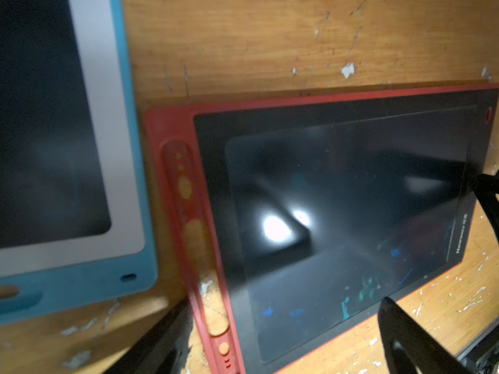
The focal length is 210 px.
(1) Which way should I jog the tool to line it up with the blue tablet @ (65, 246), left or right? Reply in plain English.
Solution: With the gripper as reference, the blue tablet @ (65, 246) sits to the left.
